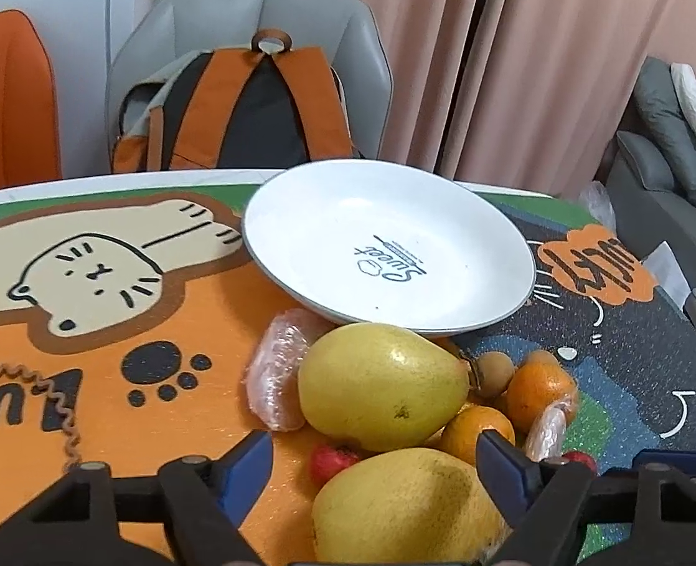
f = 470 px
The point at (546,143) — depth?

About 1729 millimetres.

What's the z-distance of the point at (666,510) from the camera?

About 71 millimetres.

How long would a straight line from the white plate at (320,212) to the point at (546,143) be?

About 1682 millimetres.

How far into the scene is the white plate at (320,212), counting from the camera?

About 367 millimetres.

